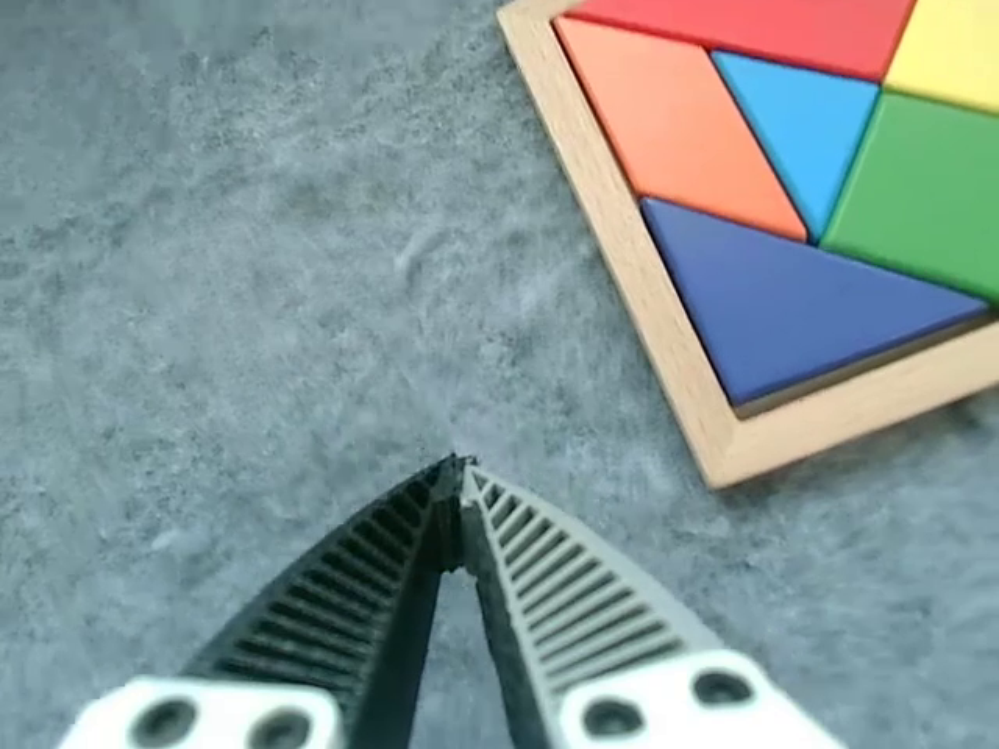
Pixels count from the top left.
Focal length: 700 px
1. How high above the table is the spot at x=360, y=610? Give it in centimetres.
6 cm.
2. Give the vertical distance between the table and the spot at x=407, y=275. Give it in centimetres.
0 cm.
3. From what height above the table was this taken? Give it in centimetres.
15 cm.
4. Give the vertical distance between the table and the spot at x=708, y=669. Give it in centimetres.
6 cm.
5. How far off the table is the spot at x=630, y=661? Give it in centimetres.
6 cm.
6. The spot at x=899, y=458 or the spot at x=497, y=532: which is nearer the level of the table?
The spot at x=899, y=458.
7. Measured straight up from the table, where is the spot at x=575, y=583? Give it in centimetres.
5 cm.
